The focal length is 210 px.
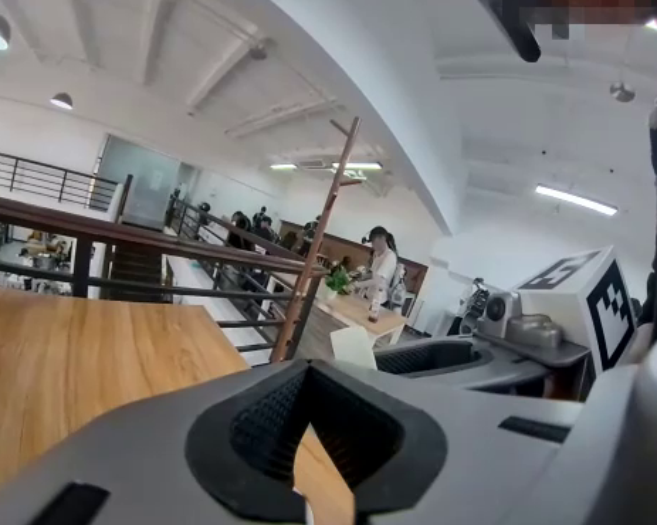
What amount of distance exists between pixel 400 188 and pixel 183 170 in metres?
5.588

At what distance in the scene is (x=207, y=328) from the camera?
2.162ft

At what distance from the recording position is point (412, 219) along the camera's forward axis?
4.363 metres

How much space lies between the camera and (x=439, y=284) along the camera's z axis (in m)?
3.944

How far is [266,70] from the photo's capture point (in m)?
2.540

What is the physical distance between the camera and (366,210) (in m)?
4.956

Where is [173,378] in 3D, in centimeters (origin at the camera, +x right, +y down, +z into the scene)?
(-36.0, 28.0, 39.9)

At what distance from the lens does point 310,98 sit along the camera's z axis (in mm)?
3028

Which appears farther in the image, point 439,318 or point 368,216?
point 368,216

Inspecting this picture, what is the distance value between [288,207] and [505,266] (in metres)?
5.060

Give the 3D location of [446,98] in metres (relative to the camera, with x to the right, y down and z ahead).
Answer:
(1.426, -1.905, 1.986)

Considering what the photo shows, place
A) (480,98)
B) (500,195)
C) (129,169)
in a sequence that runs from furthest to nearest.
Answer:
(129,169) > (500,195) > (480,98)

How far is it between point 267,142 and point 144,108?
3.226m

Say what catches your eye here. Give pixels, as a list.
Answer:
- block (352,348)

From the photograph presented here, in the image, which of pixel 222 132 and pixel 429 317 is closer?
pixel 429 317

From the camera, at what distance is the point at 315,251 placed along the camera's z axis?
0.811 metres

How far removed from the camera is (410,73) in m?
1.415

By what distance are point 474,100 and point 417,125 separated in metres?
1.160
